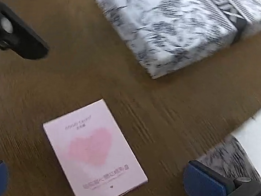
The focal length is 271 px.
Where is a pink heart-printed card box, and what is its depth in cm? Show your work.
Position in the image: (97, 154)
Edges: (62, 169), (125, 139)
Size in pixels = sqrt((125 - 62)^2 + (169 - 139)^2) = 70 px
Physical size: about 7.0 cm
Distance from the camera = focal length * physical size / size in pixels = 271 * 7.0 / 70 = 27.1 cm
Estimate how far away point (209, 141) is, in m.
0.281
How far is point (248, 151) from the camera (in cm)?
16.8
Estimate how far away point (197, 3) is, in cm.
32.5
